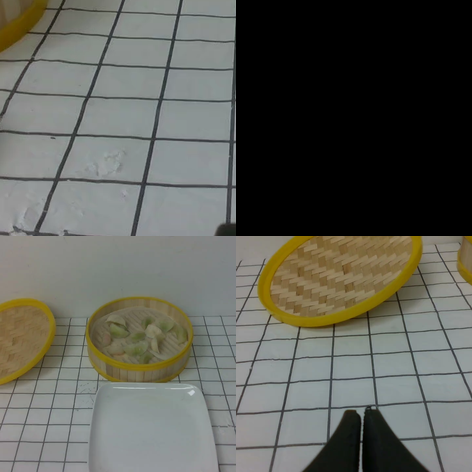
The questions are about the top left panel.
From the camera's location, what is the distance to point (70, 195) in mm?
343

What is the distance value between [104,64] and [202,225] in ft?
0.54

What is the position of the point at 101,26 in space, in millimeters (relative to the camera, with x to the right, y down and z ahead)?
(-12, -69, 486)

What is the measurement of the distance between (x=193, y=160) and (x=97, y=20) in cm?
17.8

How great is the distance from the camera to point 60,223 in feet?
1.08

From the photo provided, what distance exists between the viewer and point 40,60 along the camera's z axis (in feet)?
1.48

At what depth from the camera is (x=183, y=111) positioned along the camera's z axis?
1.297 feet

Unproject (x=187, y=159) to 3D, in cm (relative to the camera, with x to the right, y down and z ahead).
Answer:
(3.9, 2.3, 35.8)

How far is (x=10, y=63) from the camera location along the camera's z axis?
0.45 m

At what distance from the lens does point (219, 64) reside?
1.430 feet

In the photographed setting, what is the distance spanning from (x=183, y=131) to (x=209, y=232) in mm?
81

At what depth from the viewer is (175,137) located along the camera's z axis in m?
0.38

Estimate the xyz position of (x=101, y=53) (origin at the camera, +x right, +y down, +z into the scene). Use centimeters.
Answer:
(-1.2, -4.5, 45.4)

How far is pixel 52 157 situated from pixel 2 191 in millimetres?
35

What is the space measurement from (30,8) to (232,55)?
0.503ft

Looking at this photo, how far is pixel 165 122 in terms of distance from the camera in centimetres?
38.7

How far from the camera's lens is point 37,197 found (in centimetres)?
34.4

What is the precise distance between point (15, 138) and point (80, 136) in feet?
0.12
